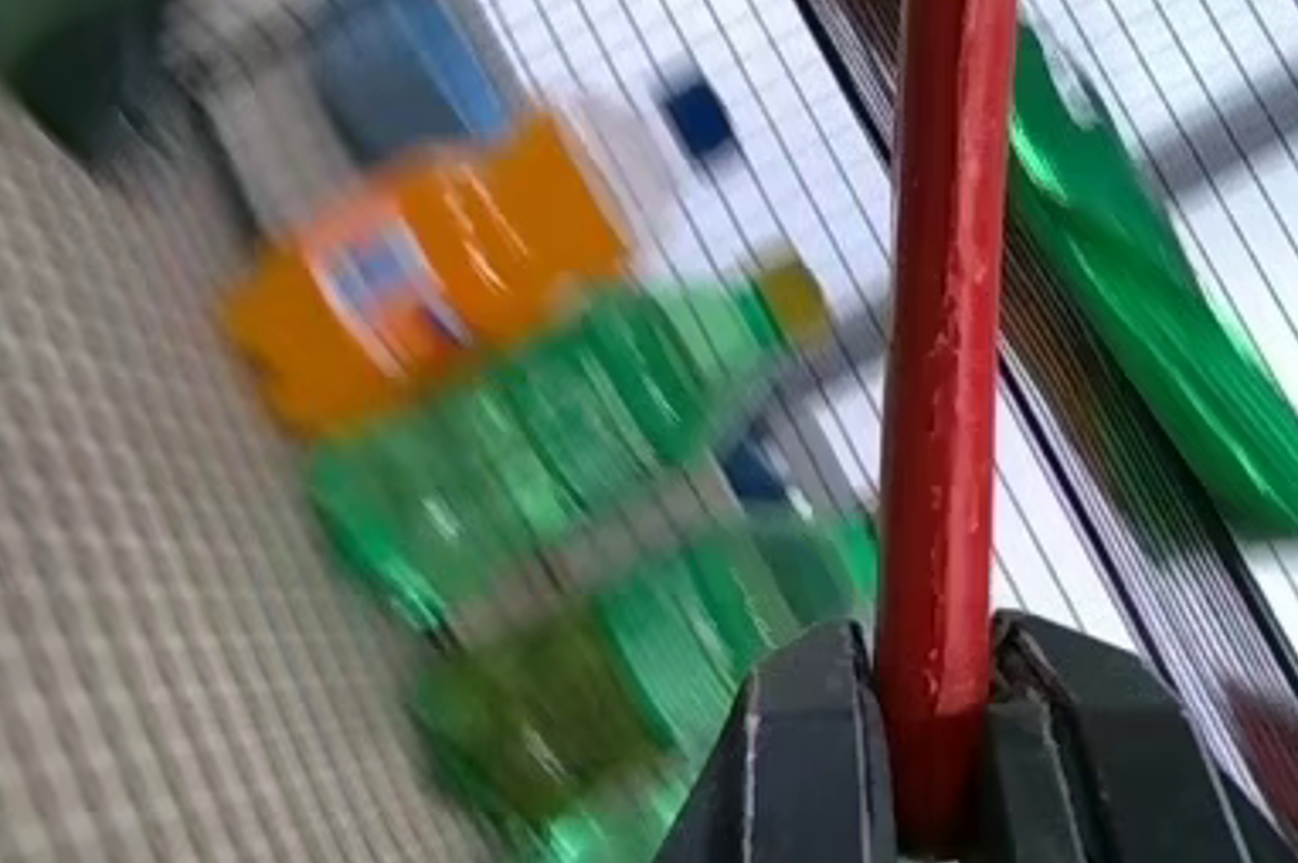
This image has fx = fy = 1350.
gripper aperture needed for the bottle at pixel <521, 453> (inches)? Return JSON.
=> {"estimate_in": 2.1}
Can you estimate how long the bottle at pixel <521, 453> is (inches)? Return JSON.
=> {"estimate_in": 6.6}
Depth estimate for the bottle at pixel <521, 453>, please. (in inches) Return JSON.
=> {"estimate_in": 15.5}
